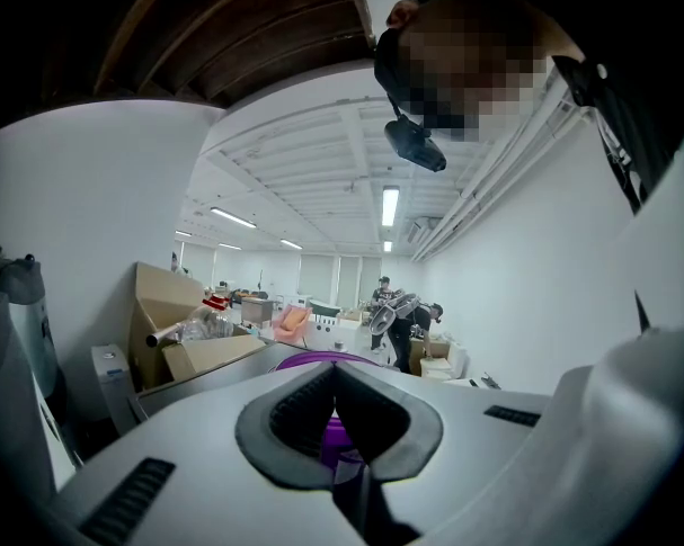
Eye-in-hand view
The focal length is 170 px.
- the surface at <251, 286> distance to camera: 4.587 m
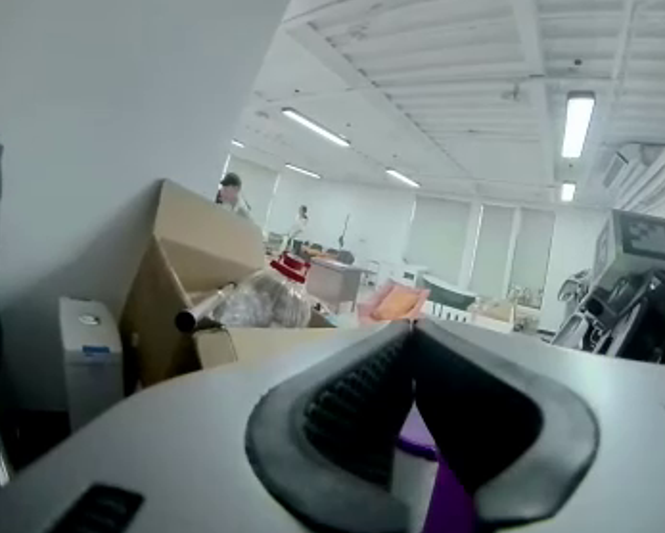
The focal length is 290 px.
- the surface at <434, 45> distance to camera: 1.590 m
